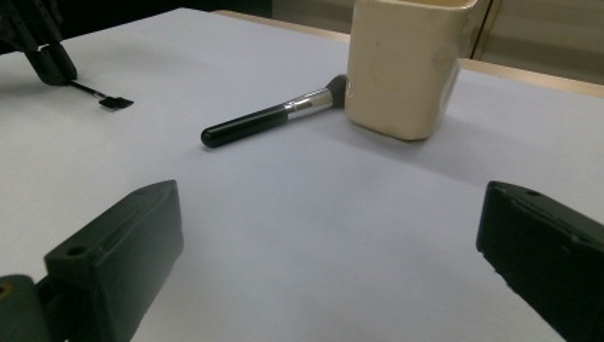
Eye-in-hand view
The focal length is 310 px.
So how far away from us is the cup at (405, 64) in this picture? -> It's about 226mm away.
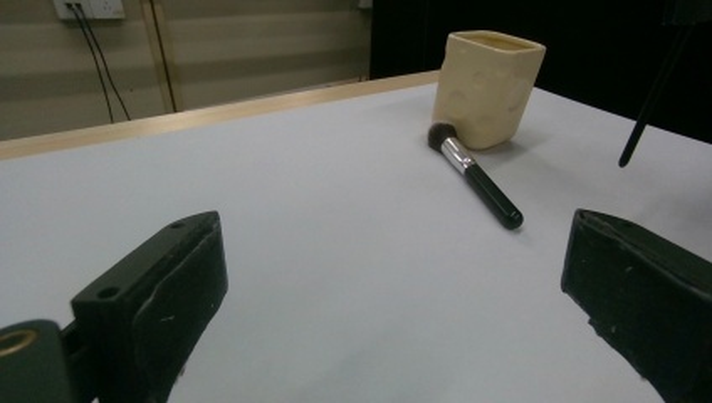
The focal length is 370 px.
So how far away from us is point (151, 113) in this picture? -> It's about 1375mm away.
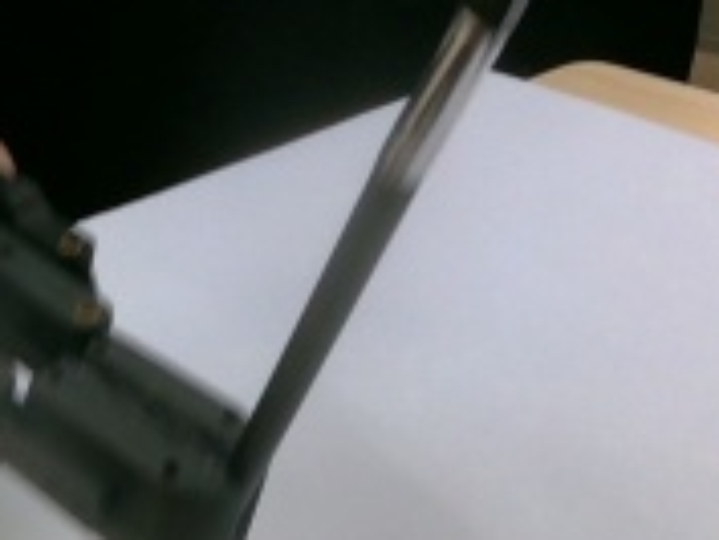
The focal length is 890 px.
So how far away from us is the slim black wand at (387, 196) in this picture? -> It's about 104mm away.
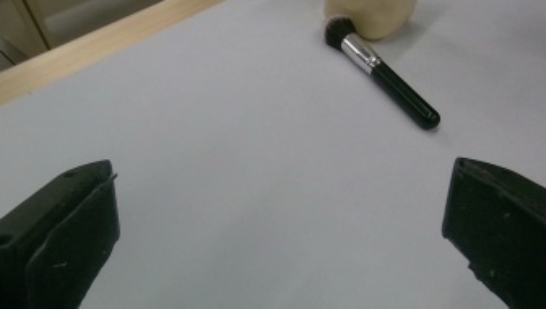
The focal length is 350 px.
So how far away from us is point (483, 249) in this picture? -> It's about 83mm away.
